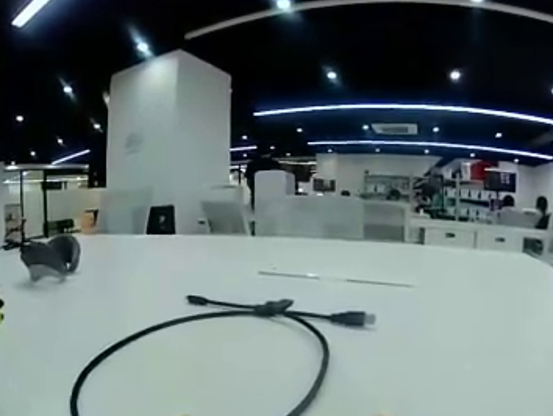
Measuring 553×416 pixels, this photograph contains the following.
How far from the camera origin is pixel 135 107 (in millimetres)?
3239

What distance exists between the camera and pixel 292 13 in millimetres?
3105

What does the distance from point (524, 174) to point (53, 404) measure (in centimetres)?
748.1

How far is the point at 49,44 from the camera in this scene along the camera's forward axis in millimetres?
2647

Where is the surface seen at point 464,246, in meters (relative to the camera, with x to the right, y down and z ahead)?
(1.401, 0.230, 2.170)

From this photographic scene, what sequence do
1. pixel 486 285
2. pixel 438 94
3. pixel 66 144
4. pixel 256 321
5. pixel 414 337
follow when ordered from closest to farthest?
pixel 414 337, pixel 256 321, pixel 486 285, pixel 438 94, pixel 66 144

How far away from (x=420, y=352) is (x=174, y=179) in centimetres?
308.0

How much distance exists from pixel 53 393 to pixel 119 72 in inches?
155.25

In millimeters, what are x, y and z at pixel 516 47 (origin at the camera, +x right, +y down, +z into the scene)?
(2782, -2090, 2833)

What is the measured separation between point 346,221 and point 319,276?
0.757 m

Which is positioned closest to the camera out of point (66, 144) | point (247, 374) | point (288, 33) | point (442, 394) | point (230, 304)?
point (442, 394)

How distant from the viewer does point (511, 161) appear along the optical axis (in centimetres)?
552.2

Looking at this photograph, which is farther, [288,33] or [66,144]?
[66,144]

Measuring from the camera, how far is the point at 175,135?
10.156ft

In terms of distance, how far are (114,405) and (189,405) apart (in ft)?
0.190

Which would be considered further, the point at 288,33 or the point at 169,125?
the point at 288,33

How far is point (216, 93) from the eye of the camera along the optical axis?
3.689 m

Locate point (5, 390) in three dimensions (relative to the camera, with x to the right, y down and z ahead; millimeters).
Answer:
(-231, 137, 175)

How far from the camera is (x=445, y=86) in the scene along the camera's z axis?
4389 mm

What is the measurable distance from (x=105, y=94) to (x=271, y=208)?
358.6 cm

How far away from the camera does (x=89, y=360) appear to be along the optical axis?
9.96 inches

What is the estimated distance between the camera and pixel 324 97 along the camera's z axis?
5.354m

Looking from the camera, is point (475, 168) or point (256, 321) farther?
point (475, 168)
